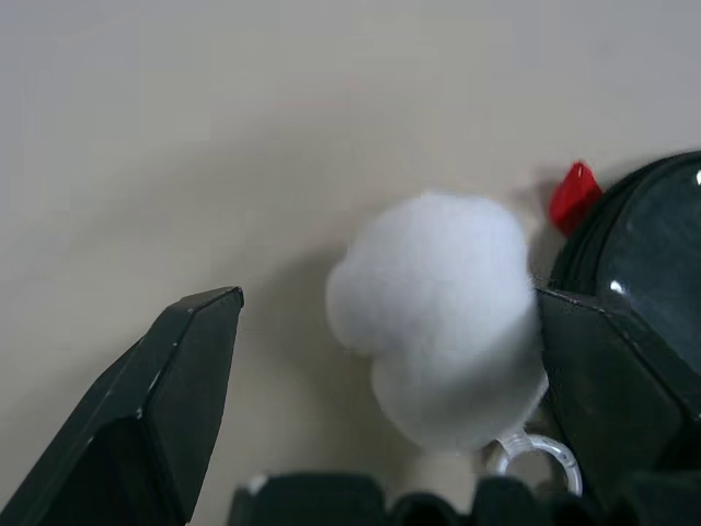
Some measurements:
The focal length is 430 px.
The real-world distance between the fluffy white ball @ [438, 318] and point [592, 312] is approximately 3 cm.
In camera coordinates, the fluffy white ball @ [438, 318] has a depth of 9 cm.
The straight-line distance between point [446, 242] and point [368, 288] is 2 cm.
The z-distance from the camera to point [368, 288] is 9 cm.
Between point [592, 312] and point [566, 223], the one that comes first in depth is point [592, 312].
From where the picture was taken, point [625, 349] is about 7 cm away.
